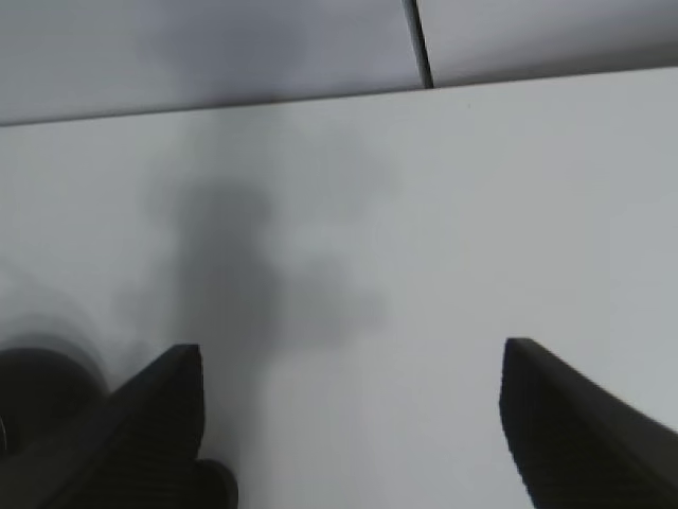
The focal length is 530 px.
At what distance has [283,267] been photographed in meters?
0.422

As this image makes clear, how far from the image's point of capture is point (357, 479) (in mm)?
374

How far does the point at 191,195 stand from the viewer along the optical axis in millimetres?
455

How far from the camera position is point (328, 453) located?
0.382 meters

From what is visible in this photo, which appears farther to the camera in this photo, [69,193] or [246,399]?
[69,193]

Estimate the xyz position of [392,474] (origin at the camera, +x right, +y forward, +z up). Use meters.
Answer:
(0.037, 0.369, -0.165)

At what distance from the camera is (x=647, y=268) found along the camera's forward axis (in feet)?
1.195

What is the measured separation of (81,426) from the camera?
0.084m

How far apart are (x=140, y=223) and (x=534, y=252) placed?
0.322m

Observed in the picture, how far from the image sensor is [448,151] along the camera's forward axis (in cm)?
41.4

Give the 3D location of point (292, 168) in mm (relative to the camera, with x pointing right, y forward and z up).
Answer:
(-39, 440, 57)

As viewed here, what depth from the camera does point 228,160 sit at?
0.455 meters

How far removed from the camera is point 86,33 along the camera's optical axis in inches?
14.46

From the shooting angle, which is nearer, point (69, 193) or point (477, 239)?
point (477, 239)

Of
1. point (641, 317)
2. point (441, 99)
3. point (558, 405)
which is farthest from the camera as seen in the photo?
point (441, 99)

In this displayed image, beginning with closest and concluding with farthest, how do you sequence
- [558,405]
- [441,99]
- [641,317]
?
[558,405] → [641,317] → [441,99]

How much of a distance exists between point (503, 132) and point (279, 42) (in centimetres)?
18.1

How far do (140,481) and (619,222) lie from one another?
14.58 inches

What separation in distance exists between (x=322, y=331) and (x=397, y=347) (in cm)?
5.8

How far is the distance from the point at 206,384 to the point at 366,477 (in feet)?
0.458

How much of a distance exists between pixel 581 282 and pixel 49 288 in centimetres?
43.0

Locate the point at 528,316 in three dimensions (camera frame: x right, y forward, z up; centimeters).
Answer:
(13.3, 37.4, -5.6)
